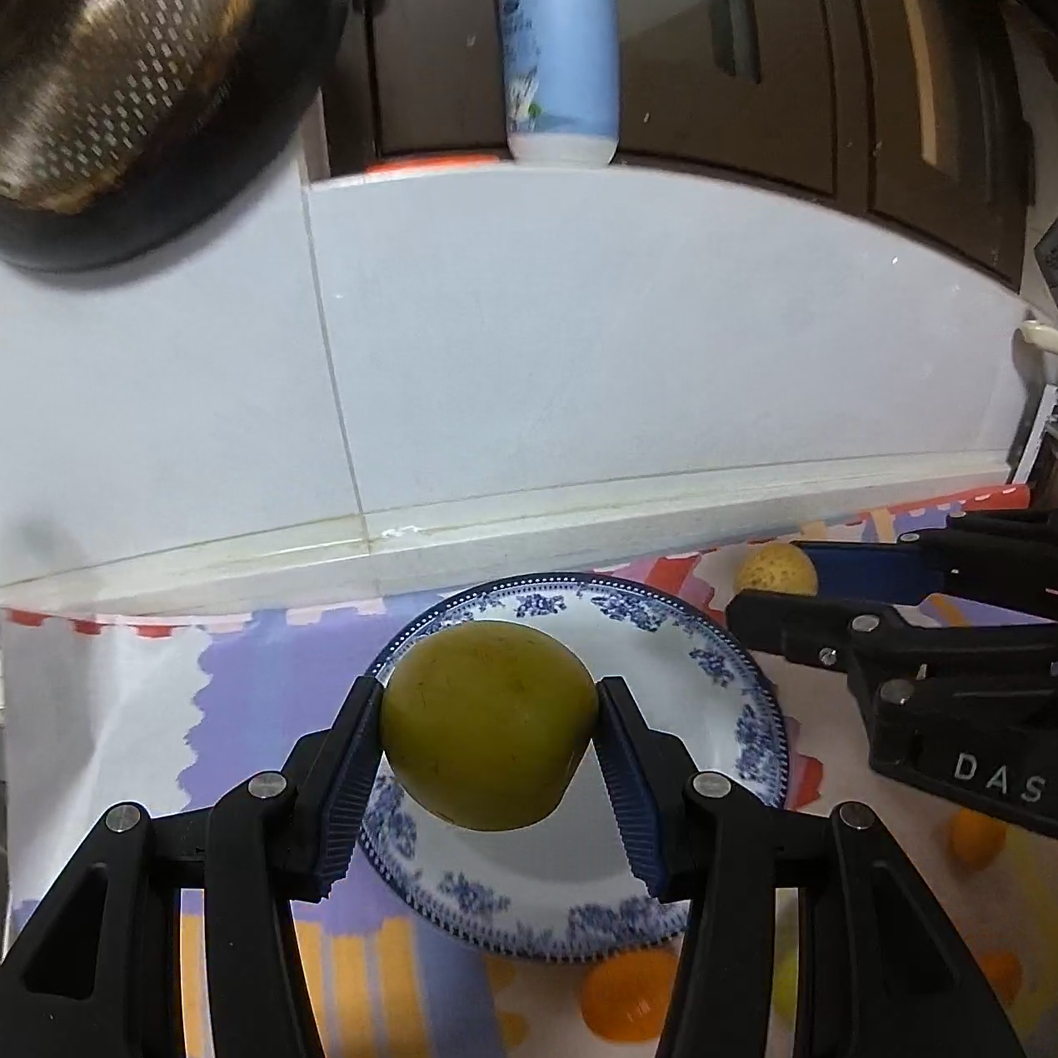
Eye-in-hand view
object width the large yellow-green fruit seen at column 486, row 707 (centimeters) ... 4
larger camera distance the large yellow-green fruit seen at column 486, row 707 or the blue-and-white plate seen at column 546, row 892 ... blue-and-white plate
